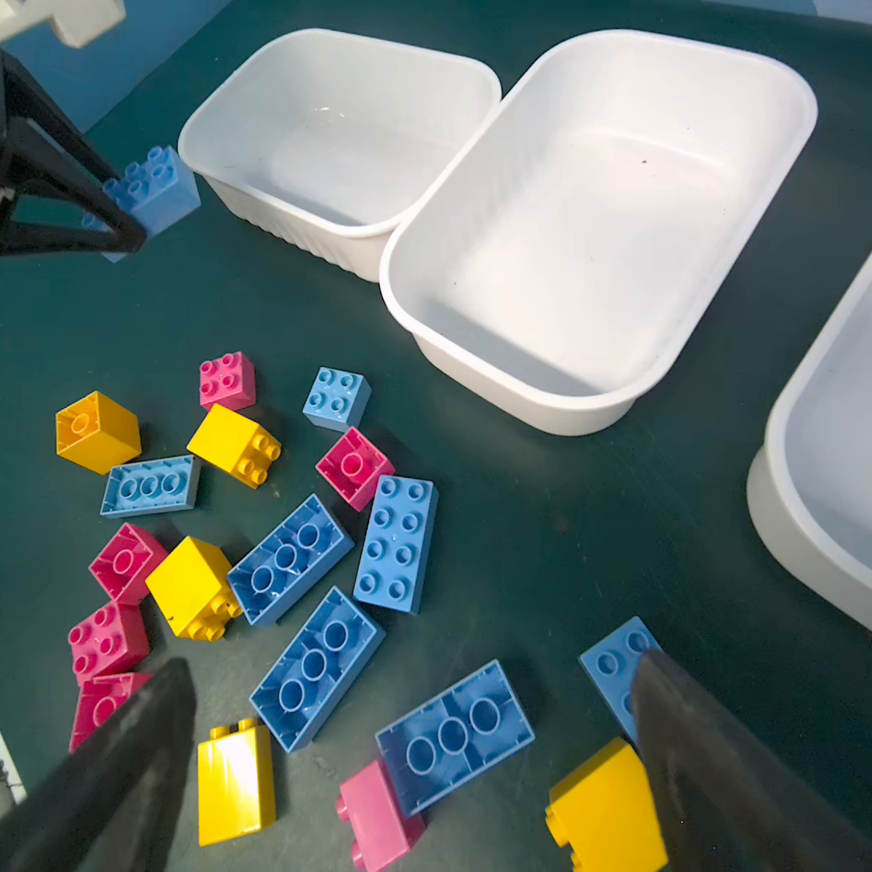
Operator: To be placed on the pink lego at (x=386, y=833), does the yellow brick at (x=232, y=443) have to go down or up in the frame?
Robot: down
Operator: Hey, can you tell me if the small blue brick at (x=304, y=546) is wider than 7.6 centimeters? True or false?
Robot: False
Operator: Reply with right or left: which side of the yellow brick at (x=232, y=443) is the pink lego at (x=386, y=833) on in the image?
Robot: right
